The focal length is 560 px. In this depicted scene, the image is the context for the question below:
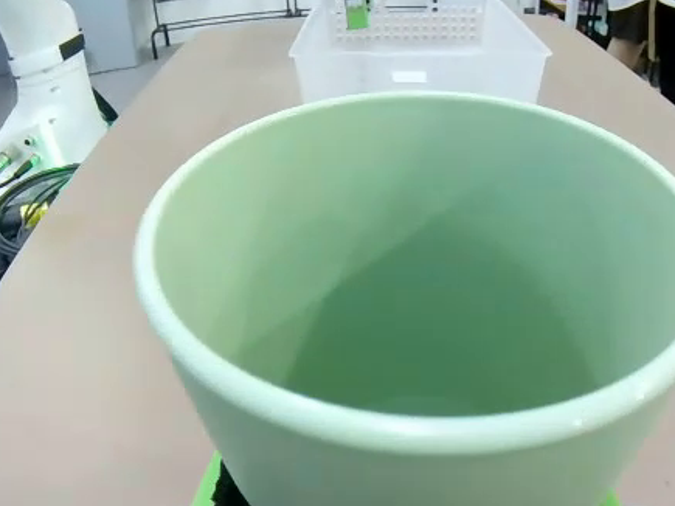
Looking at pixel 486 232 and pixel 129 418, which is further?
pixel 129 418

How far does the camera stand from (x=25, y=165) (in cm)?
71.9

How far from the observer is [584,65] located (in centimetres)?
61.0

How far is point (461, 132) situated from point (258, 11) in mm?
4131

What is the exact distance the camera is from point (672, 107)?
50.9 cm

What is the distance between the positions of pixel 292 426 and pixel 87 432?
0.748ft

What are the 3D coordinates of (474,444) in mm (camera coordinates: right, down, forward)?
(13, 19, 53)

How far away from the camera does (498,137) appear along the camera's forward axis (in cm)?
10.9

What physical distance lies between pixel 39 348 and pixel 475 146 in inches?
10.90

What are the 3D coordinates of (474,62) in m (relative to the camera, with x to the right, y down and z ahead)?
(0.103, -0.149, 0.413)

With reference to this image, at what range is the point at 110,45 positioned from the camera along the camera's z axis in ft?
11.439

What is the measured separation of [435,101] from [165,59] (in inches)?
155.95

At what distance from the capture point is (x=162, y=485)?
21.8cm

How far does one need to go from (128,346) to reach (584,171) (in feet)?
0.834

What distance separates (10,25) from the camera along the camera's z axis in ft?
2.032

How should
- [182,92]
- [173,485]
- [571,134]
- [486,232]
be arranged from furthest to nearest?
[182,92]
[173,485]
[486,232]
[571,134]

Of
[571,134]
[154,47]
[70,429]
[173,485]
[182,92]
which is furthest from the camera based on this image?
[154,47]

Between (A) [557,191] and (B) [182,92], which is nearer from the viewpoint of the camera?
(A) [557,191]

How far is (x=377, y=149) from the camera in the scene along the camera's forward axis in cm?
11.8

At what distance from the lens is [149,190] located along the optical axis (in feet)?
1.384

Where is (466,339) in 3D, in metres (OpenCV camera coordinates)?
(0.032, 0.021, 0.137)

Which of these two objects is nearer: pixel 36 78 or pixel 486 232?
pixel 486 232

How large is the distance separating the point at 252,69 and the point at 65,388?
1.560 feet
